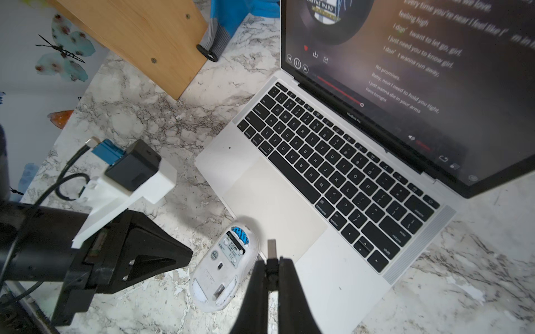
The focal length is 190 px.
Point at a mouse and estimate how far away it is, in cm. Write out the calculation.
Pixel: (224, 266)
Endpoints: (204, 255), (242, 279)
Span in pixels = √((242 - 204)² + (279 - 255)²) = 45 px
True span ≈ 5.6 cm
Depth = focal length · true span / span in pixels = 190 · 5.6 / 45 = 23.6 cm
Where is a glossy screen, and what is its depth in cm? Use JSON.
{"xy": [434, 101], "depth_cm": 17.5}
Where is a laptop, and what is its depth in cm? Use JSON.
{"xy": [275, 199], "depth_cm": 26.7}
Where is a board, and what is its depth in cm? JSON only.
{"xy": [139, 34], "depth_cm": 29.9}
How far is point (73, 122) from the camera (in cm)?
46.7
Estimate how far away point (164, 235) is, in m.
0.210
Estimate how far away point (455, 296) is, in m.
0.192
